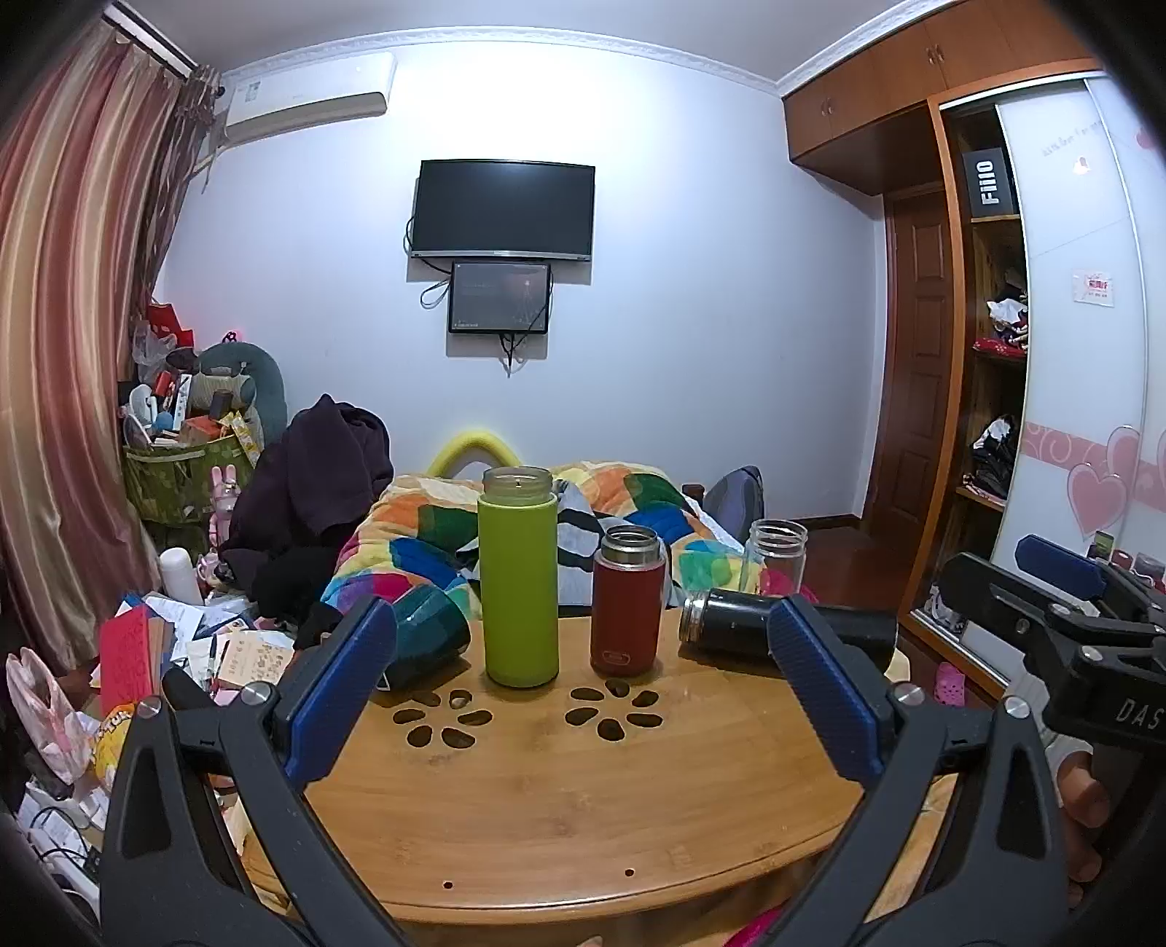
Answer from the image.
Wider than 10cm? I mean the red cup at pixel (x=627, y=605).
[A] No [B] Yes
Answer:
[A]
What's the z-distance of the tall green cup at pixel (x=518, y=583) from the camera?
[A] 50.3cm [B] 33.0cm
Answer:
[B]
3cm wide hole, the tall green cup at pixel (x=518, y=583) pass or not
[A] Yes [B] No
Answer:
[B]
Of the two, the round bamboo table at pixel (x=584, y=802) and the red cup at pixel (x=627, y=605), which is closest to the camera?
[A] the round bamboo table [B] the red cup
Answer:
[A]
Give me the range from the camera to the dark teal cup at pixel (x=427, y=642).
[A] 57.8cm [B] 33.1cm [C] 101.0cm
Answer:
[B]
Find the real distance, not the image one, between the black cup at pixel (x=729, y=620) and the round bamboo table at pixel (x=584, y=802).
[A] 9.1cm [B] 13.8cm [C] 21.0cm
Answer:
[C]
